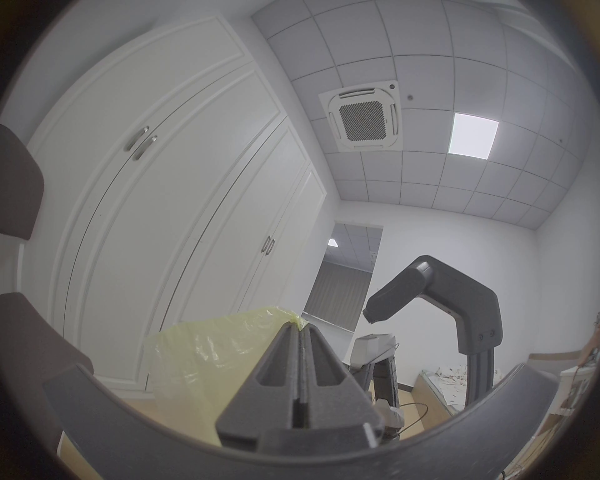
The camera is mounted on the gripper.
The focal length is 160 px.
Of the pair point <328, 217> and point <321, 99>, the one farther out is point <328, 217>.
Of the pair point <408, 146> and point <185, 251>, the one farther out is point <408, 146>.
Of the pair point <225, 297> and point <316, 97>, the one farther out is point <316, 97>.
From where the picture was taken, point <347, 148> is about 2.05 meters away.
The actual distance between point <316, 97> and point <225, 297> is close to 2.24 meters.
